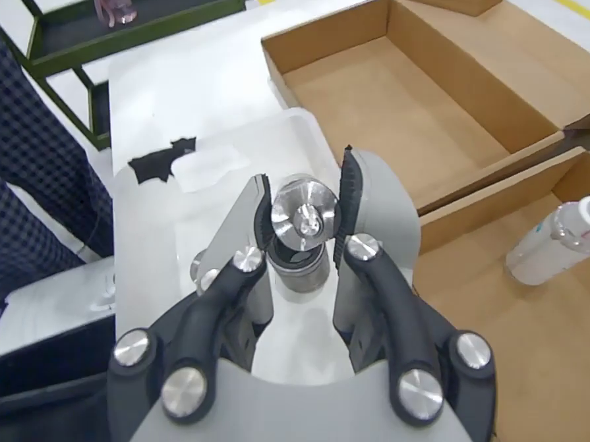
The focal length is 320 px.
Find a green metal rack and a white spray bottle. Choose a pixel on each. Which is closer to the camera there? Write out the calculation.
Green metal rack: at (68, 37), depth ≈ 97.8 cm
White spray bottle: at (578, 228), depth ≈ 20.1 cm
Comparison: 20.1 < 97.8
Answer: white spray bottle
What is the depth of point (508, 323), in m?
0.269
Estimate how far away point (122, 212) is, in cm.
28.7
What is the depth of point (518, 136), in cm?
34.0
